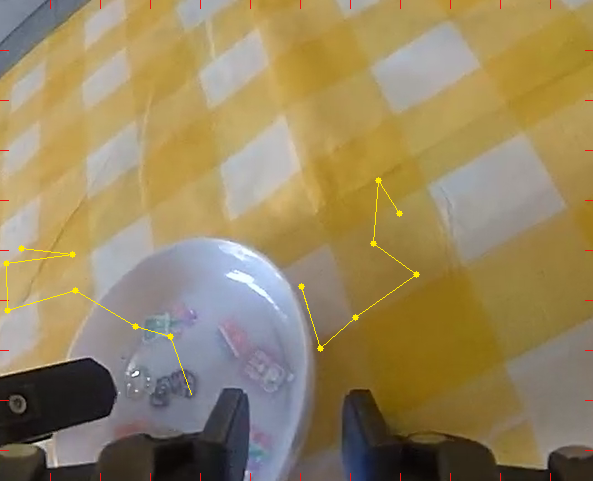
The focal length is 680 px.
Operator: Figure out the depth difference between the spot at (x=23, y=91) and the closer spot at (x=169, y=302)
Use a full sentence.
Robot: Compared with the spot at (x=169, y=302), the spot at (x=23, y=91) is farther from the lens by 14.4 cm.
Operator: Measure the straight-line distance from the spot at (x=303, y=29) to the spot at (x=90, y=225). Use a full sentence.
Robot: Measured point to point, the spot at (x=303, y=29) and the spot at (x=90, y=225) are 10.9 cm apart.
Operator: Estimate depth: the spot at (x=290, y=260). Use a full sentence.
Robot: The spot at (x=290, y=260) is at a depth of 19.3 cm.
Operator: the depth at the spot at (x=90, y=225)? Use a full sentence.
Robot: Looking through the camera, the spot at (x=90, y=225) is about 25.4 cm away.
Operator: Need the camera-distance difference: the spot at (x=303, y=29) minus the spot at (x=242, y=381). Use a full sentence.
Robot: How much farther the spot at (x=303, y=29) is than the spot at (x=242, y=381) from the camera: 5.6 cm.
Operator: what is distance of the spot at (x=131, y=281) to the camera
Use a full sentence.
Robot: The picture puts the spot at (x=131, y=281) at a depth of 20.6 cm.
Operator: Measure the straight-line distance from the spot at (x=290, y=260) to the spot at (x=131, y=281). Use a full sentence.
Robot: The straight-line distance between the spot at (x=290, y=260) and the spot at (x=131, y=281) is 5.1 cm.
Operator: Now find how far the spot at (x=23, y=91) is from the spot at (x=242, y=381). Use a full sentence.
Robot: The spot at (x=23, y=91) lies at a distance from the spot at (x=242, y=381) of about 24.8 cm.
